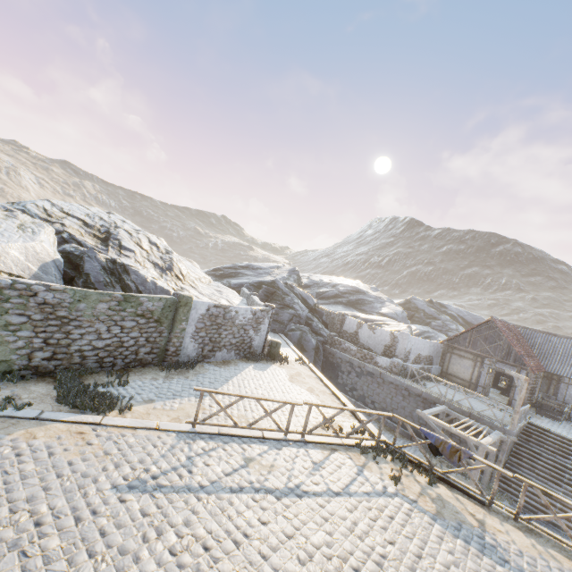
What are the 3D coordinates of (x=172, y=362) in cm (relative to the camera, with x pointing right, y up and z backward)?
(-499, -337, -1262)

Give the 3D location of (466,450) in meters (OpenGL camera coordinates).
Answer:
(5.57, -5.10, -8.84)

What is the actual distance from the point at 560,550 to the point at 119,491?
10819 millimetres

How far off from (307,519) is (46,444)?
240 inches

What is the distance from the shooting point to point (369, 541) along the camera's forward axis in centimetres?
611

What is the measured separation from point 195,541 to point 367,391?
18829 millimetres

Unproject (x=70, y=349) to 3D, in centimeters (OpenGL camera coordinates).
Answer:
(-730, -213, -967)

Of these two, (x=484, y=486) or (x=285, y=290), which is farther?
(x=285, y=290)

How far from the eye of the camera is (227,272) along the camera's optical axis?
116 ft

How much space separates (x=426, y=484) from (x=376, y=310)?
28.6m

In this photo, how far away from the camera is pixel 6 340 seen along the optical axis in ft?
27.6

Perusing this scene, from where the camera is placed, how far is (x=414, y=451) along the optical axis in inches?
684

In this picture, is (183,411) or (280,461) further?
(183,411)

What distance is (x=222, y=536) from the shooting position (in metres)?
5.38

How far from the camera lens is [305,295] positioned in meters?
28.8

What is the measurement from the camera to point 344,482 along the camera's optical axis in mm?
7812

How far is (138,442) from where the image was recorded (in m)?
7.32

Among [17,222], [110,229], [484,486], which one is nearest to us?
[17,222]

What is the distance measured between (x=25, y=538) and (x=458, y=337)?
26.1 meters

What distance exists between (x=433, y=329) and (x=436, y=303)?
6.81 meters

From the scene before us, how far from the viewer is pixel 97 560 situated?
4.47 meters

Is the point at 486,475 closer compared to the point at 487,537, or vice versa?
the point at 487,537

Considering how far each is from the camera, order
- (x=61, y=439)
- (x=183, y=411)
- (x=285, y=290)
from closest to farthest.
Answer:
1. (x=61, y=439)
2. (x=183, y=411)
3. (x=285, y=290)
